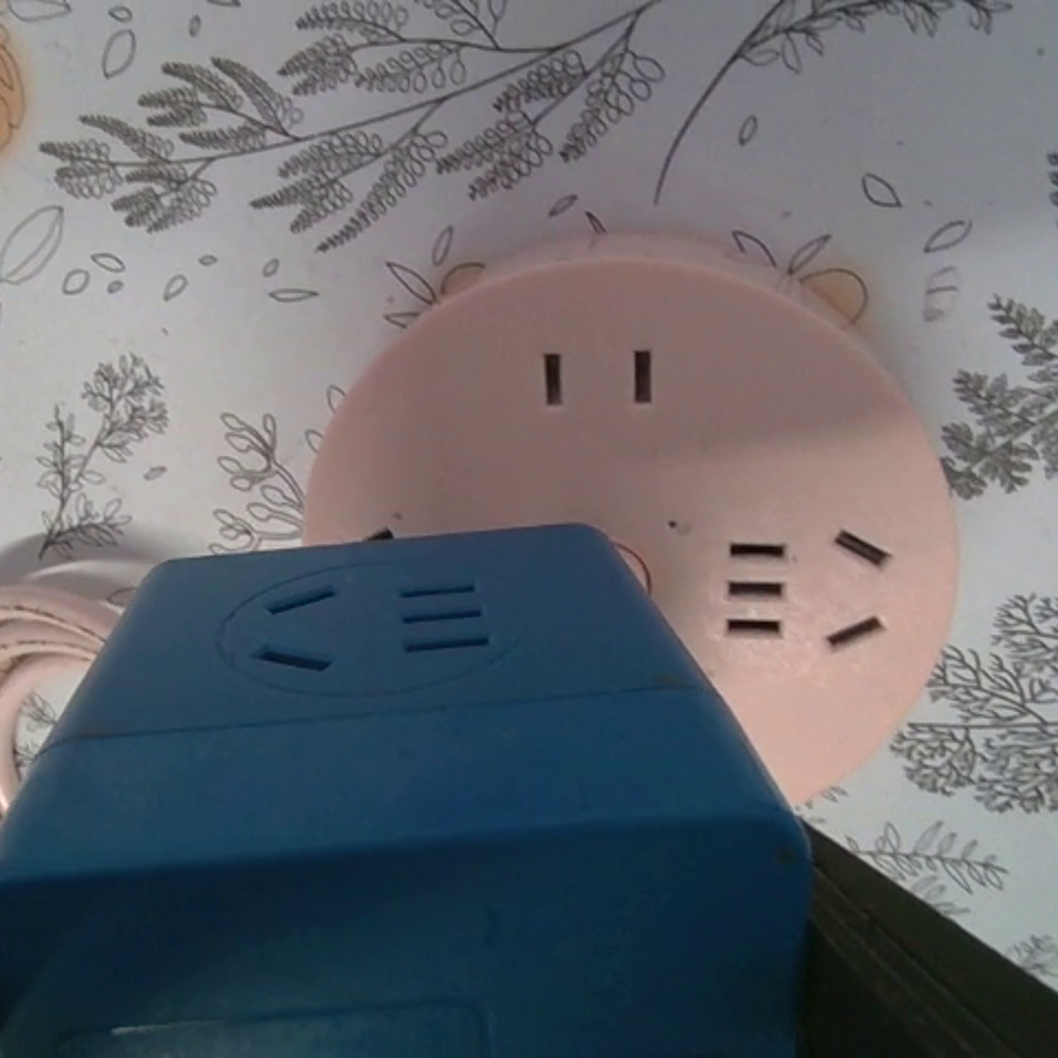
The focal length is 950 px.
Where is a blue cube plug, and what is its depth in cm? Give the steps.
Position in the image: (400, 832)
Opposite edges: (20, 792), (776, 792)
Span in the image = 776 - 20 = 756 px
Actual span ~ 5.8 cm
Depth = focal length * actual span / span in the image = 950 * 5.8 / 756 = 7.3 cm
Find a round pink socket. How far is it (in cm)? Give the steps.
Position in the image: (633, 391)
Opposite edges: (405, 333), (947, 623)
Span in the image = sqrt((947 - 405)**2 + (623 - 333)**2) = 615 px
Actual span ~ 9.0 cm
Depth = focal length * actual span / span in the image = 950 * 9.0 / 615 = 13.9 cm
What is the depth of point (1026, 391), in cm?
14.9
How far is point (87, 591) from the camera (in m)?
0.211
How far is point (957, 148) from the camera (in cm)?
13.8
